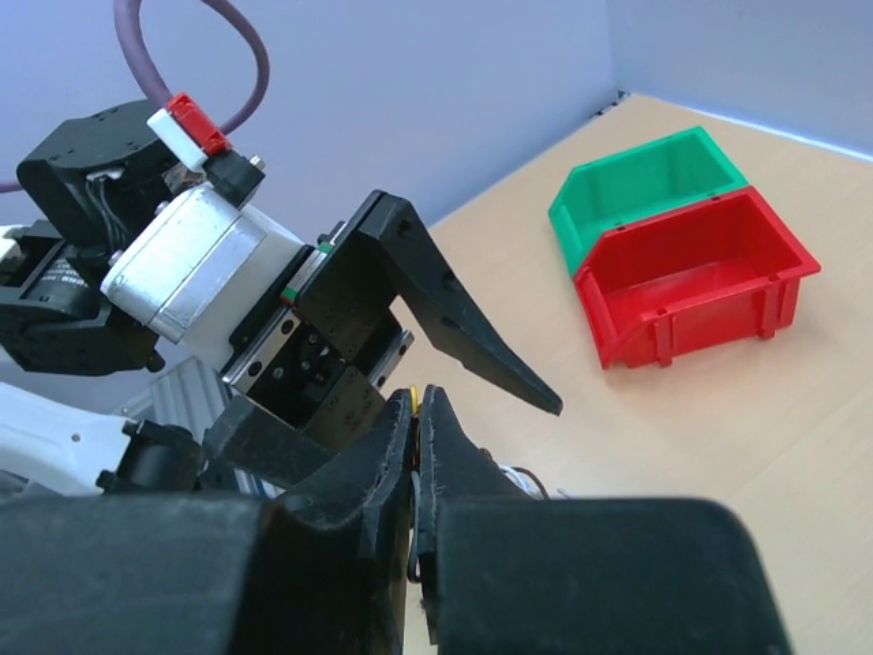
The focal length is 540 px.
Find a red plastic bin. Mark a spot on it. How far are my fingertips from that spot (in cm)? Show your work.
Where the fingertips would meet: at (420, 401), depth ≈ 14.9 cm
Red plastic bin: at (704, 273), depth ≈ 53.9 cm
Ahead = object depth - fingertip depth = 53.9 - 14.9 = 39.0 cm
Right of the fingertips ≈ 27.2 cm
Down from the fingertips ≈ -7.8 cm
Total distance = √(ahead² + right² + down²) = √(39.0² + 27.2² + (-7.8)²) = 48.2 cm
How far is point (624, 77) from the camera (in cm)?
82.3
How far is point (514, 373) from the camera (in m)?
0.244
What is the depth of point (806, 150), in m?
0.610
